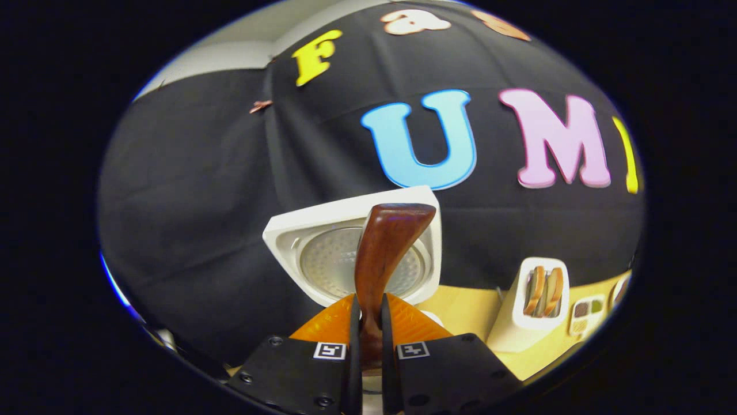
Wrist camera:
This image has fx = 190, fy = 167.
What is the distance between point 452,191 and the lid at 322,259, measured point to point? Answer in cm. 40.4 cm
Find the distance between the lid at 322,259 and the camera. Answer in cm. 25.4 cm
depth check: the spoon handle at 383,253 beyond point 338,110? no
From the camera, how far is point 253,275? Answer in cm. 76.6 cm
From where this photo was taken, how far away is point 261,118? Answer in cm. 55.8 cm
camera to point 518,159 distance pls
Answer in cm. 35.1 cm
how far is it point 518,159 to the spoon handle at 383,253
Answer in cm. 50.2 cm
